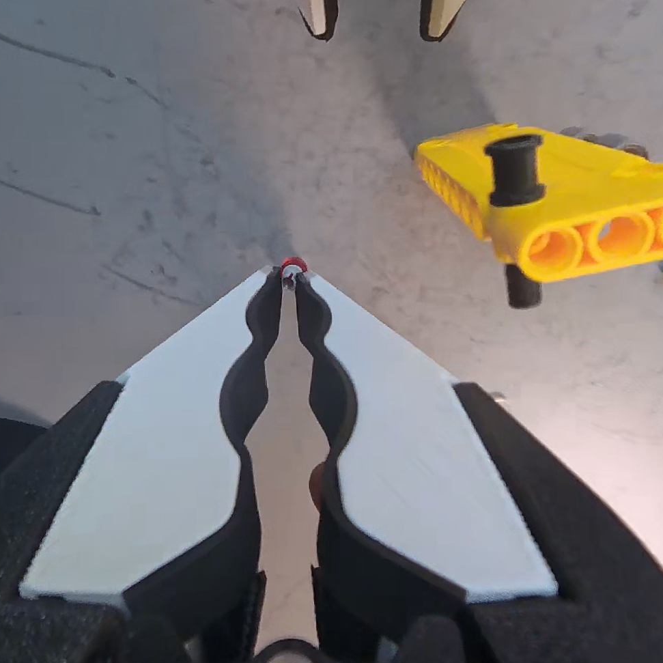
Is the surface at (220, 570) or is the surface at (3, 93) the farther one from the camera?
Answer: the surface at (3, 93)
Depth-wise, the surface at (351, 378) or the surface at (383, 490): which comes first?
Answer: the surface at (383, 490)
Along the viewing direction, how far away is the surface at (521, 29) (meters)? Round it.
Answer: 0.14 m
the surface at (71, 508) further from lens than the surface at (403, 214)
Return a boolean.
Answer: false
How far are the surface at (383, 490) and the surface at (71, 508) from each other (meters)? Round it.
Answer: 0.04 m
